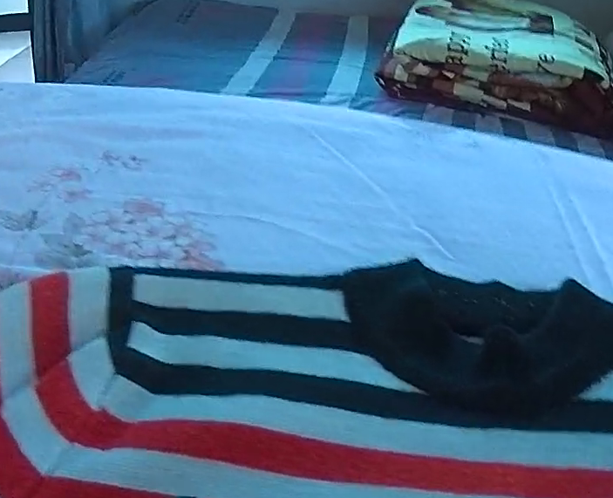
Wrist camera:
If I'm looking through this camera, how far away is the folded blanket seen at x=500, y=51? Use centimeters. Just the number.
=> 123.8
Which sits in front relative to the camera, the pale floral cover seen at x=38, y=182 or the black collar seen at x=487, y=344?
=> black collar
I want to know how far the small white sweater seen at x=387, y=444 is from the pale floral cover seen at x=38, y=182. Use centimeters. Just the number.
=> 32.6
